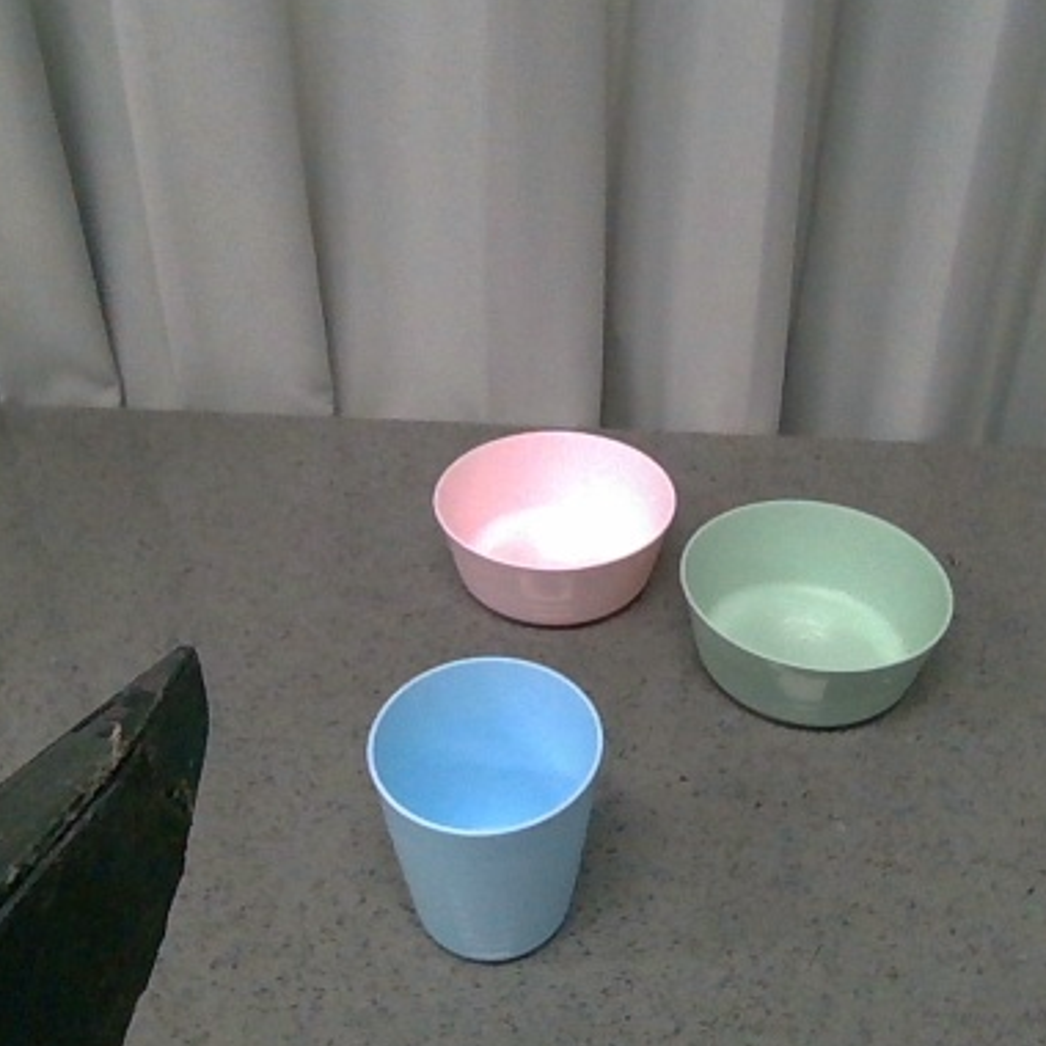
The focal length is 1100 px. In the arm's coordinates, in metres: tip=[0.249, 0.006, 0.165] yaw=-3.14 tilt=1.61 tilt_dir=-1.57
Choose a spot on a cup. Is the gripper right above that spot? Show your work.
Cup: at (483, 750)
Going straight down, the gripper lands: below the picture
Gap right in the picture ~ -0.038 m
Gap up in the picture ~ 0.228 m
Picture right, in the arm's axes = (cos(yaw), sin(yaw)) = (cos(-3.14), sin(-3.14)) = (-1.000, -0.002)
Picture up, in the arm's axes = (-sin(yaw), cos(yaw)) = (0.002, -1.000)
Move = gap right * picture right + gap up * picture up = -0.038 * (-1.000, -0.002) + 0.228 * (0.002, -1.000) = (0.038, -0.228) m
New position = tip + move = (0.249, 0.006) + (0.038, -0.228) = (0.287, -0.222) m
Length of the move = sqrt(0.038**2 + (-0.228)**2) = 0.231 m
Lined up (within 0.02 m)? 0.231 >= 0.02, so no
